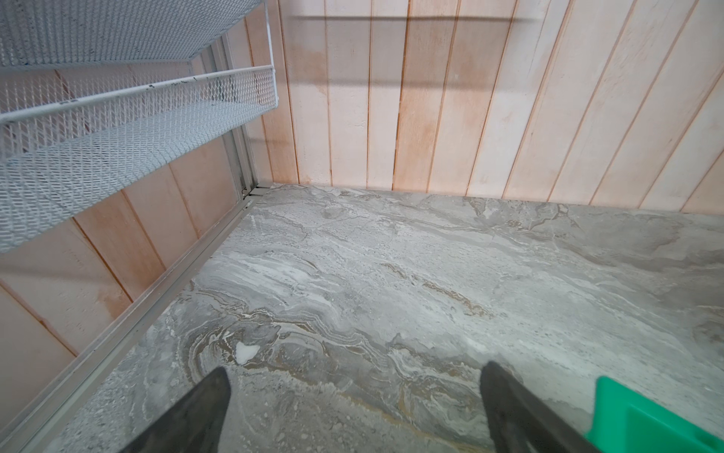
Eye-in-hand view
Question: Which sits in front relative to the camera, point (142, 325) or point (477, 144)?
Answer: point (142, 325)

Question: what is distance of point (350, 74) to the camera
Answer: Point (350, 74) sits about 15.3 in away.

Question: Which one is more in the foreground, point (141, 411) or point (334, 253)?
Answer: Point (141, 411) is closer to the camera.

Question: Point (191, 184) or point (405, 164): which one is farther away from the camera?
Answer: That would be point (405, 164).

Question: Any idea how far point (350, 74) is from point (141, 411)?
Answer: I'd say 16.9 in.

